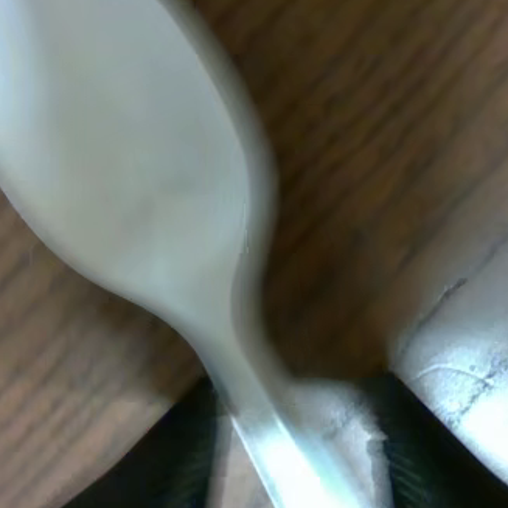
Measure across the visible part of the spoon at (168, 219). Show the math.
Physical size: about 3.8 cm
Endpoints: (80, 272), (269, 159)
Apparent size = sqrt((269 - 80)^2 + (272 - 159)^2) = 220 px
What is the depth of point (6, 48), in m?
0.073
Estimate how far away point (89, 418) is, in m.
0.101
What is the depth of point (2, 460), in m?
0.106
